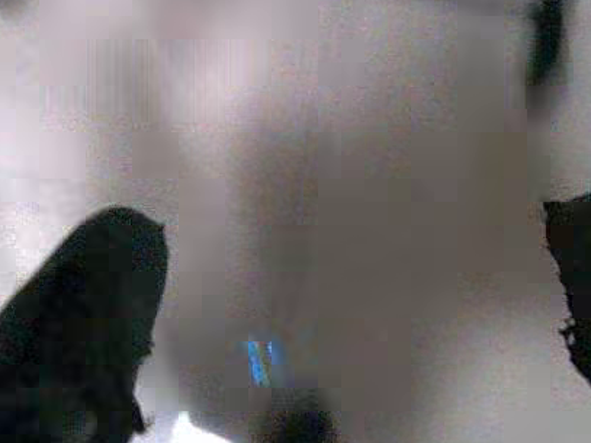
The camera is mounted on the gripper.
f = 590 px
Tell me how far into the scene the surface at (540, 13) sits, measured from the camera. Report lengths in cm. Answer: Looks like 66.8 centimeters.
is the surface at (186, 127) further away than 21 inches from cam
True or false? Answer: True.
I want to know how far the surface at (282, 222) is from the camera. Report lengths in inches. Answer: Maybe 25.7 inches.
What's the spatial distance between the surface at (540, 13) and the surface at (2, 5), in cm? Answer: Best guess: 67.1 centimeters.
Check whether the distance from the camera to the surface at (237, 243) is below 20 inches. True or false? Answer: False.
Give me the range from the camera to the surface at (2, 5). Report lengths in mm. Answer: Depth: 743 millimeters.
